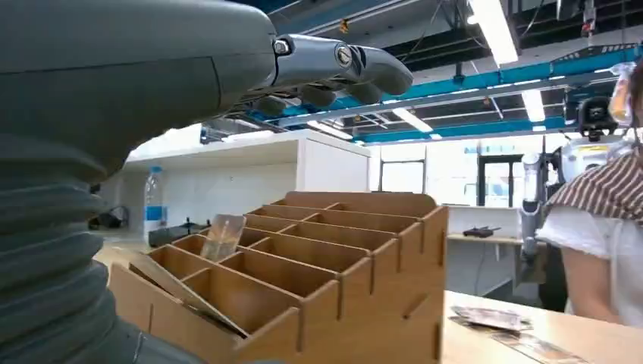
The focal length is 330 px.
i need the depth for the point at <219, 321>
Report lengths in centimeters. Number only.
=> 14.6
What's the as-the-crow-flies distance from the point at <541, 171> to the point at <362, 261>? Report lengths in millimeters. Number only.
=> 1968
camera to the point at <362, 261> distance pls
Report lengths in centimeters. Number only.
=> 17.3
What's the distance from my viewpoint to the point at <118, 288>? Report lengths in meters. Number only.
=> 0.243
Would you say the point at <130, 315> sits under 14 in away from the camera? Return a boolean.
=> True
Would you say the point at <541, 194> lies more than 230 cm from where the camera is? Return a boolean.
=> False
